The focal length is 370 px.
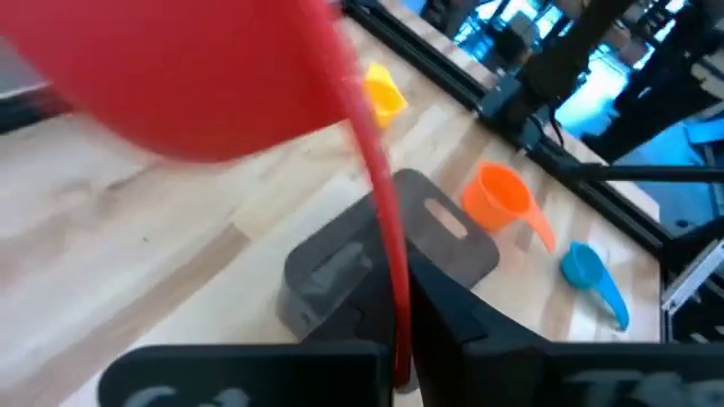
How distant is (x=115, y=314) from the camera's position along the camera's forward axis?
285 millimetres

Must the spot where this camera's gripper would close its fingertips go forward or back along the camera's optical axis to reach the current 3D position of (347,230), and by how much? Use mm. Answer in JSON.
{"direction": "forward", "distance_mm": 216}

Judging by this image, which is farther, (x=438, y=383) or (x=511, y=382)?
(x=438, y=383)

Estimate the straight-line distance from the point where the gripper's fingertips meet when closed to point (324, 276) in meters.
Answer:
0.188

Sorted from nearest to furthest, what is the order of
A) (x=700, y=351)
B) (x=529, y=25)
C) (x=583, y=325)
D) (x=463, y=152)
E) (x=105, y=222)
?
(x=700, y=351)
(x=105, y=222)
(x=583, y=325)
(x=463, y=152)
(x=529, y=25)

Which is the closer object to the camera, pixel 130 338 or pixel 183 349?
pixel 183 349

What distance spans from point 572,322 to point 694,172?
1.063 ft

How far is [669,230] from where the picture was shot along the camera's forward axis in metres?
0.680

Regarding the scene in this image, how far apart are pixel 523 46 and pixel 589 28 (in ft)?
7.597

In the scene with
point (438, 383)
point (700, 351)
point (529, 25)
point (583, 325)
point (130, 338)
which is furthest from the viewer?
point (529, 25)

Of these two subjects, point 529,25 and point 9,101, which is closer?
point 9,101

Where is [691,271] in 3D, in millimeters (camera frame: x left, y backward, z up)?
(-530, -588, -104)

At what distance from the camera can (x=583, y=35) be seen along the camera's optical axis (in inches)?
19.35

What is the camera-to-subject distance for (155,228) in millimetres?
335

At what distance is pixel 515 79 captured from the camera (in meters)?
0.671

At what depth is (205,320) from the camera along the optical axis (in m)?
0.308

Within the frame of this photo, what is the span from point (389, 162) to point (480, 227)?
17.7cm

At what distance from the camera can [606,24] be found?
0.467 m

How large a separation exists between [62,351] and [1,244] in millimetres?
100

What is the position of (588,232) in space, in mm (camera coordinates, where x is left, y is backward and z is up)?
(-381, -620, -42)

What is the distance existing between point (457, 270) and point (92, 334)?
1.127 feet

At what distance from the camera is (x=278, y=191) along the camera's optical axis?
1.359ft

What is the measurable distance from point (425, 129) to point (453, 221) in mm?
240

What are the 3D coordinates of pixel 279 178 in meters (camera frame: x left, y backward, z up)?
(0.099, -0.425, 0.035)

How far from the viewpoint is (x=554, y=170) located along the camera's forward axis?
0.669m

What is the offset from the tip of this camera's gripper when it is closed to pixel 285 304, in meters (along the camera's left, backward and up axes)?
(0.075, -0.189, -0.060)

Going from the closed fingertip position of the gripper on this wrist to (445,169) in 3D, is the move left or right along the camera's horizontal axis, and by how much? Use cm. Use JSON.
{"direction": "right", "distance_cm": 11.0}
